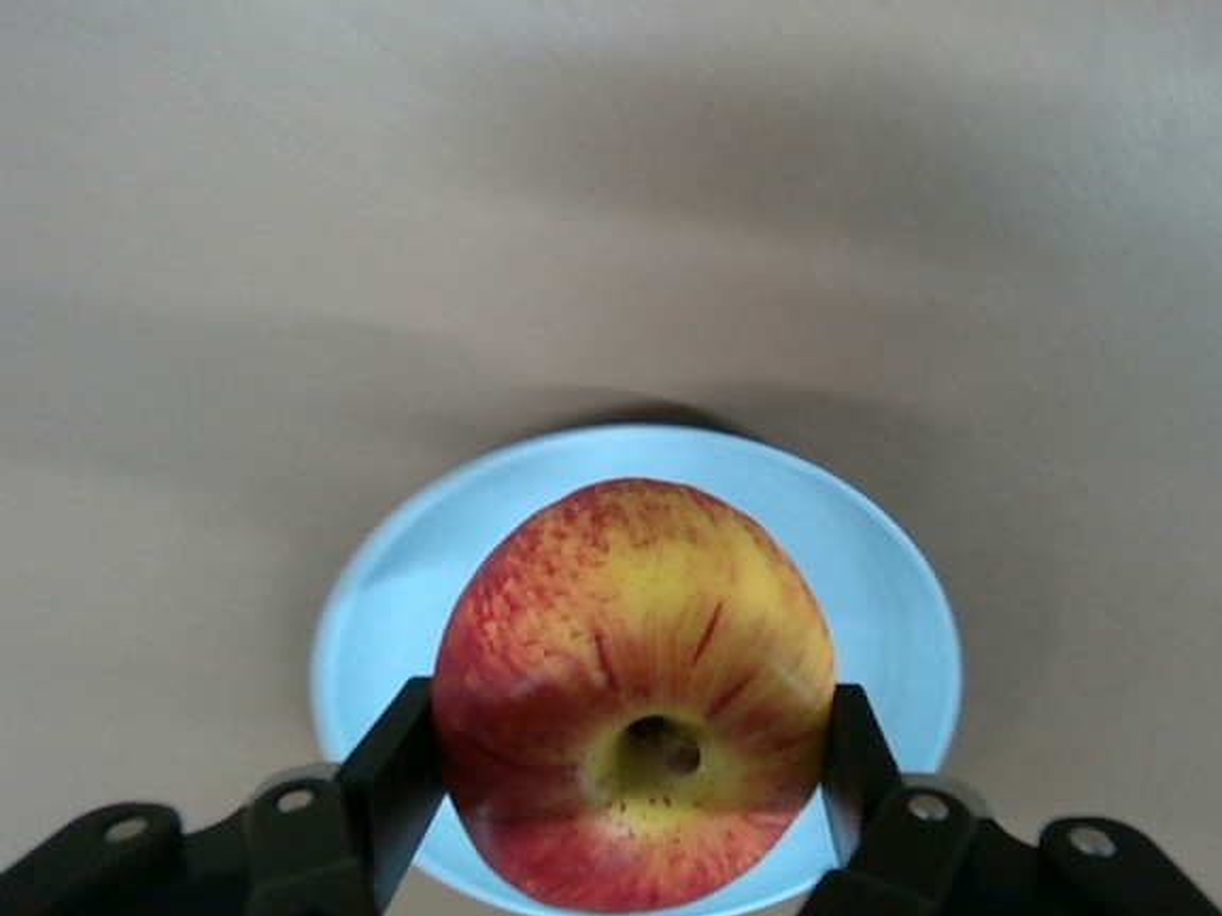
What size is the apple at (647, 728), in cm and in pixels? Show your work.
Physical size ≈ 6.5 cm
Opposite edges: (540, 514), (724, 882)
Apparent size = √((724 − 540)² + (882 − 514)²) = 411 px
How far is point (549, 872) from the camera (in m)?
0.122
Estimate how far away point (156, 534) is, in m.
0.250
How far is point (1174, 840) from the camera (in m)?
0.327
